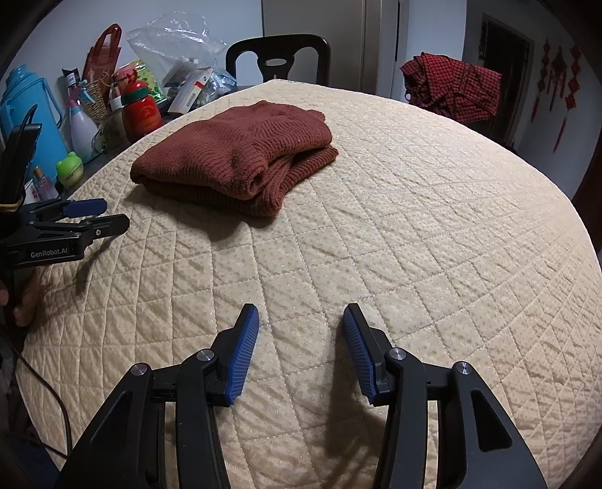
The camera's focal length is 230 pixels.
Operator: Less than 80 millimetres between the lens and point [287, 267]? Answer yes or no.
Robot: no
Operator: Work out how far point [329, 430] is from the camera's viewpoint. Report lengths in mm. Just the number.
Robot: 85
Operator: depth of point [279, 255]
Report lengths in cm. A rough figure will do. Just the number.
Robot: 15
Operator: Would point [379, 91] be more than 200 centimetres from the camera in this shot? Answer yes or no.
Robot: no
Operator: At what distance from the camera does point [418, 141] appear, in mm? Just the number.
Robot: 279
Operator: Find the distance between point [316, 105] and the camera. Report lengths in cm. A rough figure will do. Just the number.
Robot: 38
